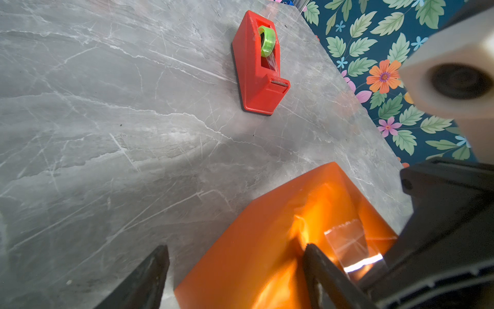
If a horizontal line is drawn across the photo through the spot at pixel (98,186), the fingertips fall below it.
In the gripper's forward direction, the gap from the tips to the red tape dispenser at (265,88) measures 21.0 cm.
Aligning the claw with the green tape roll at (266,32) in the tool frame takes 5.2 cm right and 13.0 cm up.
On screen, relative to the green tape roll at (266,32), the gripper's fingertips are lower.
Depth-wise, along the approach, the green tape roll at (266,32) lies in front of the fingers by 26.8 cm.
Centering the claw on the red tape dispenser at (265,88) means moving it 4.5 cm right and 5.7 cm up.
